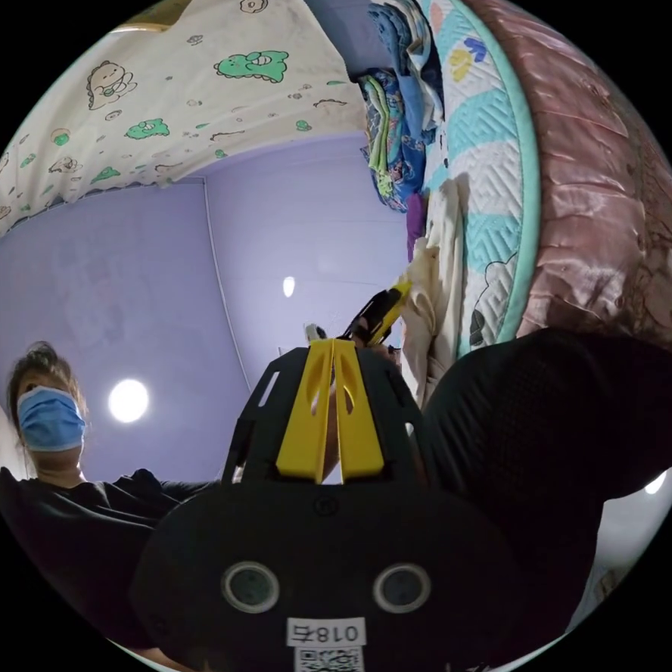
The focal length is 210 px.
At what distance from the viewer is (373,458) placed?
6.1 centimetres

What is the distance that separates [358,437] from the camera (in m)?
0.068

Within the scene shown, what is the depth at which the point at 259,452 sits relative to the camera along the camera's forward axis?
0.060 meters

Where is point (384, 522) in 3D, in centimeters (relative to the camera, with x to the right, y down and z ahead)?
(1.2, 4.5, 3.9)

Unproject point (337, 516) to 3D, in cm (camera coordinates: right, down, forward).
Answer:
(0.1, 4.4, 4.1)

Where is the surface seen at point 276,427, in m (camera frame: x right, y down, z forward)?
(-0.021, 0.032, 0.069)

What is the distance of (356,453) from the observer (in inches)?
2.46

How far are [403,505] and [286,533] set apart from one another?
0.030 metres

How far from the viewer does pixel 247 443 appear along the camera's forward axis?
6.5cm

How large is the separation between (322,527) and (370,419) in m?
0.041

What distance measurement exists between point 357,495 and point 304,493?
0.54 inches

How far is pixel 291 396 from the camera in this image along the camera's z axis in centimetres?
8.1

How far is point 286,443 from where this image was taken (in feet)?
0.212

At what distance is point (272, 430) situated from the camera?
0.068m

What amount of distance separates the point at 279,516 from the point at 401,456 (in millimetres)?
41

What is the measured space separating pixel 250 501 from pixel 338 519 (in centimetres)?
2.3

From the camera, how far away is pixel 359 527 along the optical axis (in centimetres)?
3.9
